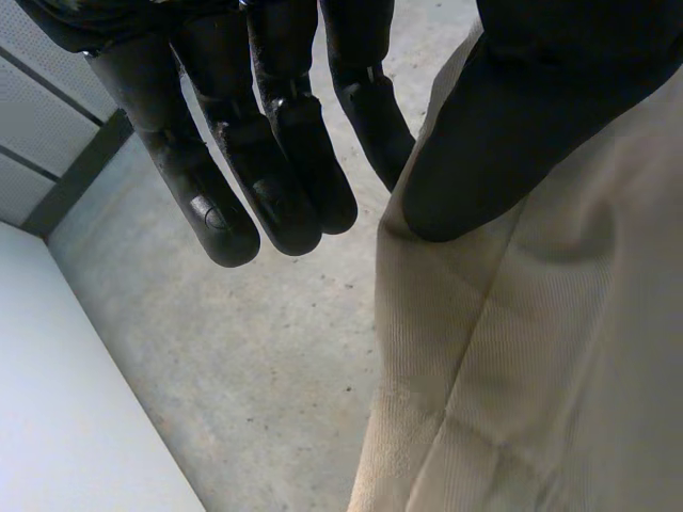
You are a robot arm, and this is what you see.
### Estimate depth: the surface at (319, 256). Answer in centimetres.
76.6 centimetres.

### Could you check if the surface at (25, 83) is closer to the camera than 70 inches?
Yes.

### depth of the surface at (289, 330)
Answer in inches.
29.0 inches.

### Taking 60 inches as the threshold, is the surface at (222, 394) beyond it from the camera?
No.

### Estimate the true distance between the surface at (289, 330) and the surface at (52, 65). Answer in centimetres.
84.0 centimetres.

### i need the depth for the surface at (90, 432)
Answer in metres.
0.676 metres.

